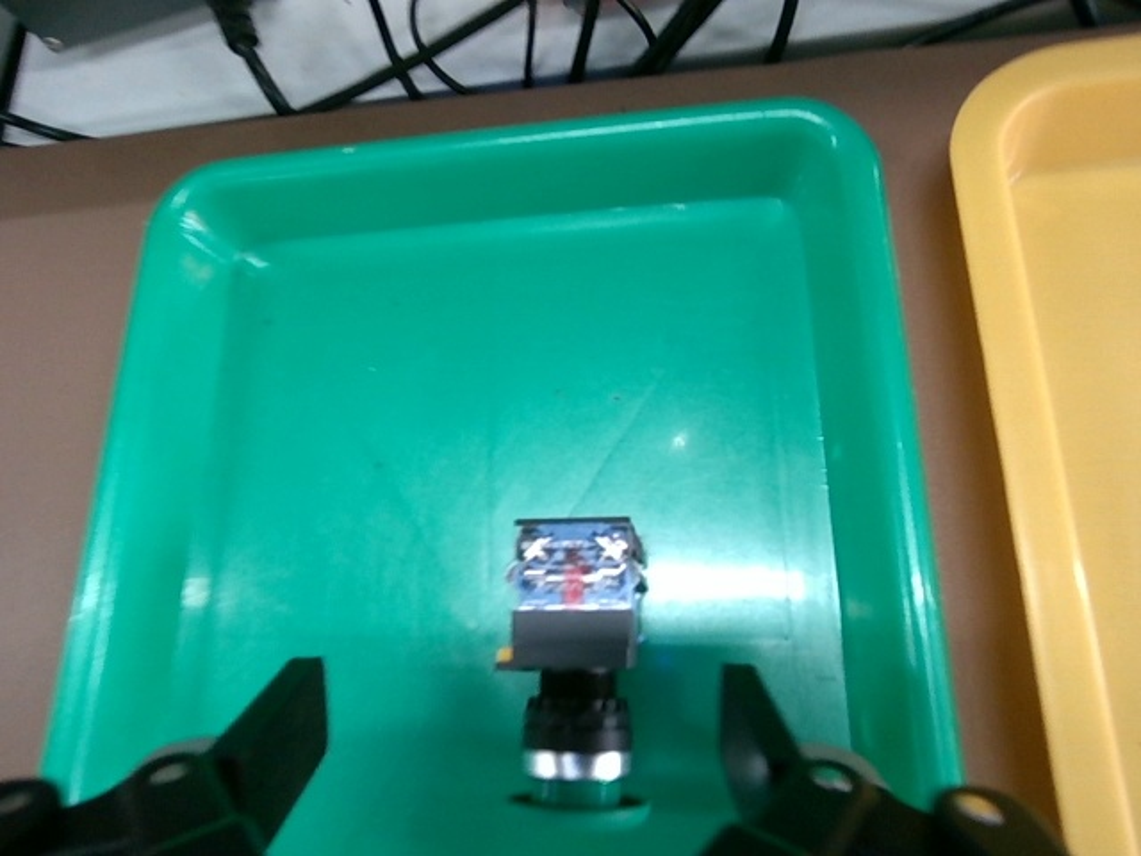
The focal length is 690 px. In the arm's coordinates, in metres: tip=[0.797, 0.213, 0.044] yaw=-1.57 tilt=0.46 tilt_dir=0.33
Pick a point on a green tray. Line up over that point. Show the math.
Green tray: pixel (410, 346)
Where the gripper would land: (541, 679)
Error right in the picture ≈ -0.053 m
Error up in the picture ≈ 0.111 m
Picture right, in the arm's axes = (cos(yaw), sin(yaw)) = (cos(-1.57), sin(-1.57)) = (0.001, -1.000)
Picture up, in the arm's axes = (-sin(yaw), cos(yaw)) = (1.000, 0.001)
Move = error right × picture right + error up × picture up = -0.053 × (0.001, -1.000) + 0.111 × (1.000, 0.001) = (0.111, 0.053) m
New position = tip + move = (0.797, 0.213) + (0.111, 0.053) = (0.908, 0.266) m
Length of the move = √(0.111² + 0.053²) = 0.123 m
Already lined up (within 0.02 m)? 0.123 ≥ 0.02, so no
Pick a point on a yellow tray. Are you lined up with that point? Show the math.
Yellow tray: pixel (1047, 134)
Where the gripper would land: (541, 679)
Error right in the picture ≈ 0.159 m
Error up in the picture ≈ 0.158 m
Picture right, in the arm's axes = (cos(yaw), sin(yaw)) = (cos(-1.57), sin(-1.57)) = (0.001, -1.000)
Picture up, in the arm's axes = (-sin(yaw), cos(yaw)) = (1.000, 0.001)
Move = error right × picture right + error up × picture up = 0.159 × (0.001, -1.000) + 0.158 × (1.000, 0.001) = (0.158, -0.159) m
New position = tip + move = (0.797, 0.213) + (0.158, -0.159) = (0.955, 0.054) m
Length of the move = √(0.158² + (-0.159)²) = 0.224 m
Lined up (within 0.02 m)? 0.224 ≥ 0.02, so no
